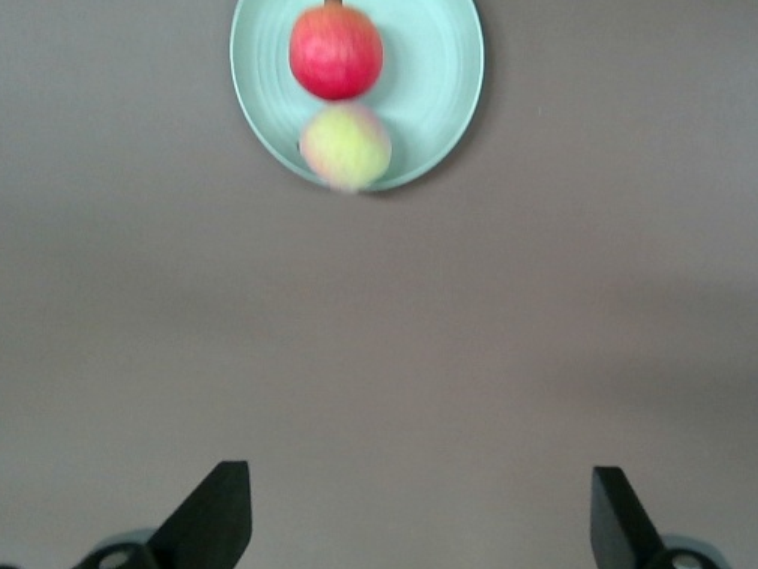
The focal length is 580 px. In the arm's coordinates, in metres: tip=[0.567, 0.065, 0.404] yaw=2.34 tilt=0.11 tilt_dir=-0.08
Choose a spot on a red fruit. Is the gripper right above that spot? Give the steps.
Red fruit: pixel (335, 53)
Going straight down, the gripper lands at: (484, 247)
Error right in the image ≈ -0.120 m
Error up in the image ≈ 0.172 m
Image right, in the arm's axes = (cos(yaw), sin(yaw)) = (cos(2.34), sin(2.34)) = (-0.696, 0.718)
Image up, in the arm's axes = (-sin(yaw), cos(yaw)) = (-0.718, -0.696)
Move = error right × image right + error up × image up = -0.120 × (-0.696, 0.718) + 0.172 × (-0.718, -0.696) = (-0.040, -0.206) m
New position = tip + move = (0.567, 0.065) + (-0.040, -0.206) = (0.527, -0.141) m
Length of the move = √((-0.040)² + (-0.206)²) = 0.210 m
Lined up (within 0.02 m)? 0.210 ≥ 0.02, so no
